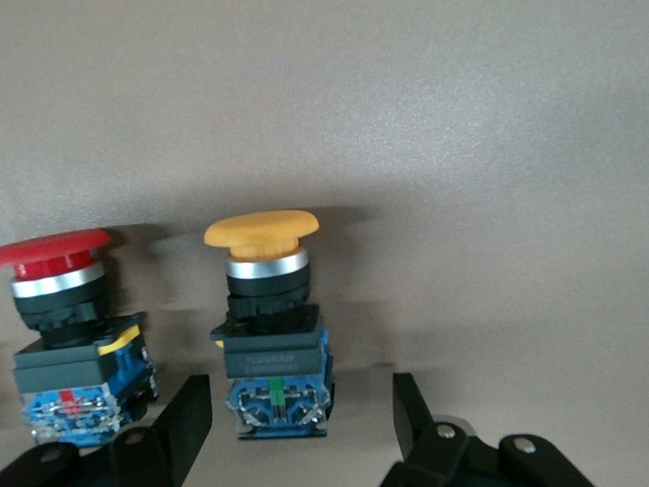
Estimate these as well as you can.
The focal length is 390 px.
[request] What is the separation between the fingertips and the small yellow-capped push button? Spell it out.
[reply] three inches
